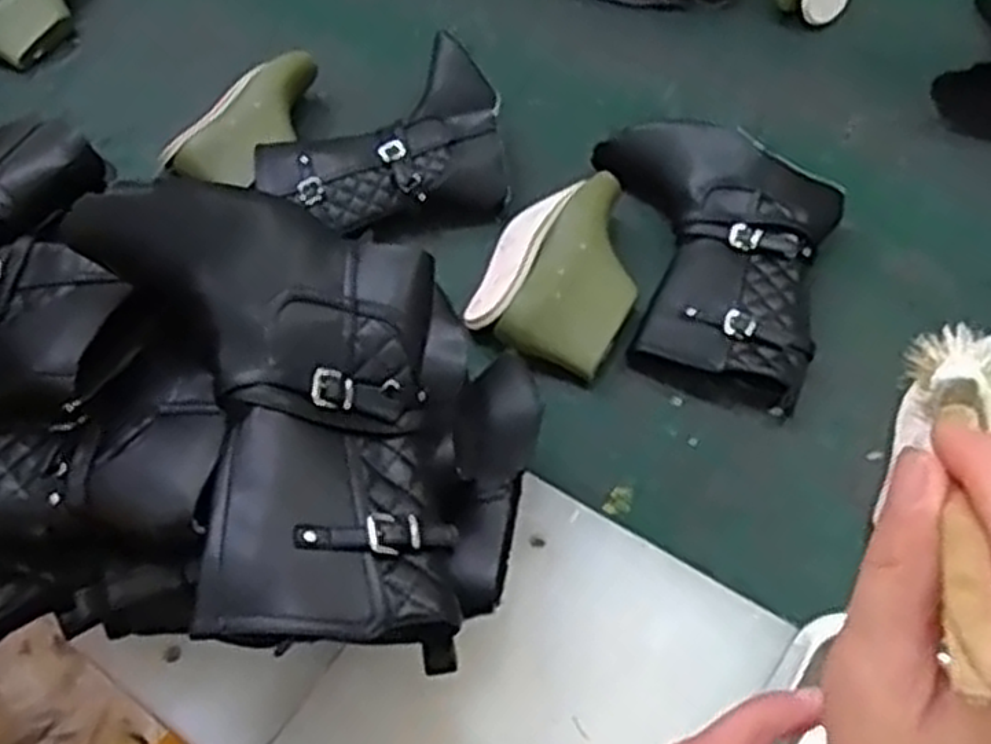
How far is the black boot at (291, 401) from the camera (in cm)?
51.4
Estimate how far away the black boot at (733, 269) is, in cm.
78.3
